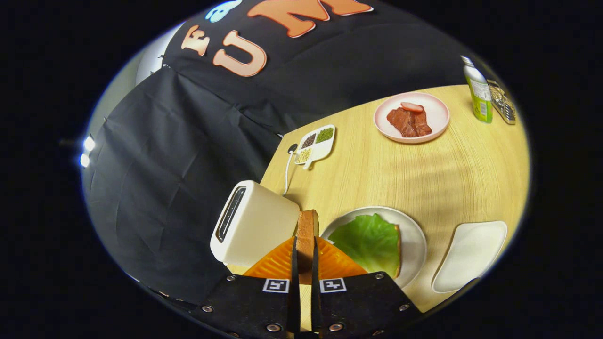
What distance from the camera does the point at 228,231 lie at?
251 millimetres

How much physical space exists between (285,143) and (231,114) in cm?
54.4

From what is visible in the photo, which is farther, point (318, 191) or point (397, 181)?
point (318, 191)

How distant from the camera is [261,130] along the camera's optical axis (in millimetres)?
1003

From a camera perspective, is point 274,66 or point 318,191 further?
point 274,66

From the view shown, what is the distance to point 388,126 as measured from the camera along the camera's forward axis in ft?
1.115

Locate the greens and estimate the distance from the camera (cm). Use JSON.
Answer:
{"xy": [370, 242], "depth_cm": 21.1}

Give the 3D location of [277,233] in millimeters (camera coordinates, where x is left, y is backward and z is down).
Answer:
(63, -320, 149)

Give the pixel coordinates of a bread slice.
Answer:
[306, 233]

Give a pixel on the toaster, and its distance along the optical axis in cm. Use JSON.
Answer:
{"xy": [257, 225], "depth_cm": 28.8}

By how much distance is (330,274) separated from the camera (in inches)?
3.06

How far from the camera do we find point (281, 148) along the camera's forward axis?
73.9cm

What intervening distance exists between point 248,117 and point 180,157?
56.8cm

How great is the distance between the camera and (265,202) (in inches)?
12.23

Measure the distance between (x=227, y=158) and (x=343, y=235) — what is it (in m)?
0.970

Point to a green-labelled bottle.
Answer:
(480,91)

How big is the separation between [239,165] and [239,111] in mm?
434

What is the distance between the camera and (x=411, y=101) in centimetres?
30.8

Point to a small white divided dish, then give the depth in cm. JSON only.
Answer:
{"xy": [317, 145], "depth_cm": 50.1}

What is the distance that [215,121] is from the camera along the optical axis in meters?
0.879

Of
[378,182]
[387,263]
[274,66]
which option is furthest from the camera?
[274,66]

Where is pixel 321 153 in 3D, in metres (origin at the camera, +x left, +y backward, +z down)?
(-0.048, -0.463, -0.076)

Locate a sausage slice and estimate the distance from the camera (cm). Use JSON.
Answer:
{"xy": [411, 106], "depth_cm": 27.4}
